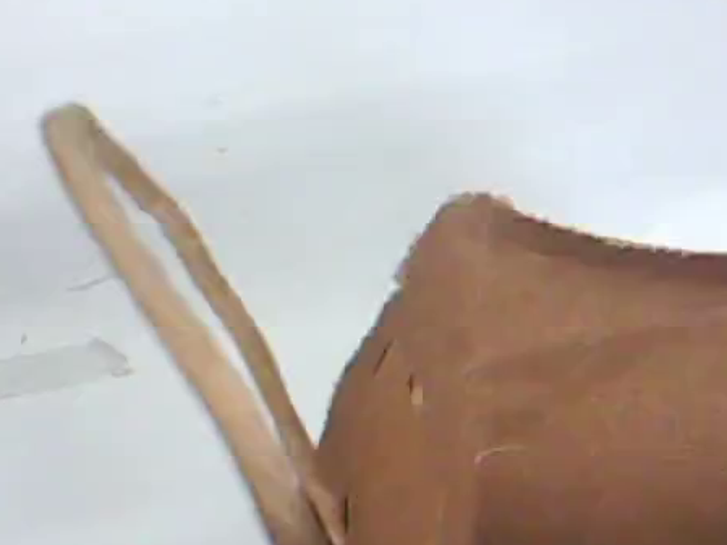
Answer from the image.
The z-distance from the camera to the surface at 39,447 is 55.7cm.
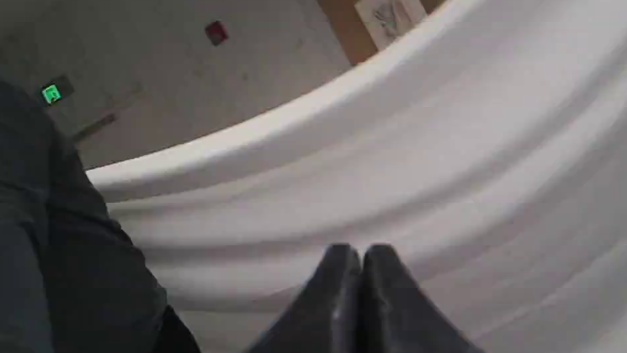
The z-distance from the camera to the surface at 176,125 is 455.6cm.
